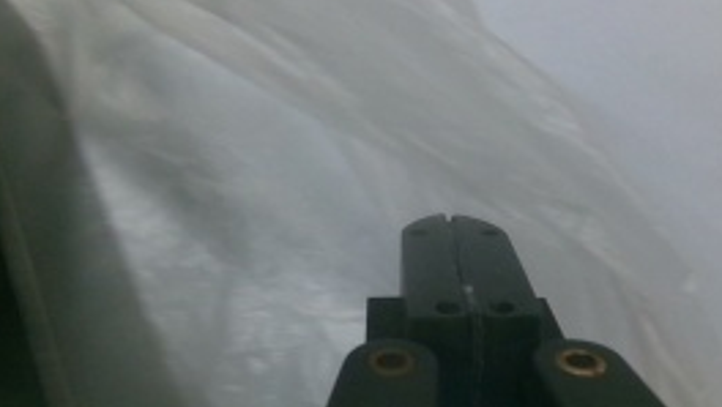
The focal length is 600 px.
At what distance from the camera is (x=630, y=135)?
173mm

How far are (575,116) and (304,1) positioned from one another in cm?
9.8

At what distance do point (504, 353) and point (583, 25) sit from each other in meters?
0.15

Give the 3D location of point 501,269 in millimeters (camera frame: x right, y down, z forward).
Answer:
(22, 10, 90)

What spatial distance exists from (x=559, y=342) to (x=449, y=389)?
0.64 inches

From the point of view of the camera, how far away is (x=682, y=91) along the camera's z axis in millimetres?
179

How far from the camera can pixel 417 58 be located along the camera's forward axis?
19.1 cm

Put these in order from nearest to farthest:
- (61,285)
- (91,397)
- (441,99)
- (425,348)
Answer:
(425,348)
(91,397)
(61,285)
(441,99)

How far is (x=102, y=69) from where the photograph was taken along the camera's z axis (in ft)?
0.62

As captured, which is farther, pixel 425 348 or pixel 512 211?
pixel 512 211

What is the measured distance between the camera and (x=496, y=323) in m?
0.08

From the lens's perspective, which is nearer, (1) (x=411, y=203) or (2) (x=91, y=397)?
(2) (x=91, y=397)

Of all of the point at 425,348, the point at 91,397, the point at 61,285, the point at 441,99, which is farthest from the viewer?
the point at 441,99

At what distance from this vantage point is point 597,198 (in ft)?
0.54

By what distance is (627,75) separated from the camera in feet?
0.60

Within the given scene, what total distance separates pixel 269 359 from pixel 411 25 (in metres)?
0.12

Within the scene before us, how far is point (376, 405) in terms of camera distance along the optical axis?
63 mm

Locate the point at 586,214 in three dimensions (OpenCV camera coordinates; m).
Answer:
(0.063, 0.003, 0.163)

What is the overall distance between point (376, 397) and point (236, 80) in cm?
14.0

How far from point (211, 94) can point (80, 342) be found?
0.08 metres

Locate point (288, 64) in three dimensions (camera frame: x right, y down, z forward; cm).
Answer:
(-2.2, -4.3, 18.9)

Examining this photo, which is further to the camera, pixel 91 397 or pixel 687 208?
pixel 687 208

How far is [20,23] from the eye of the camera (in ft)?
0.66
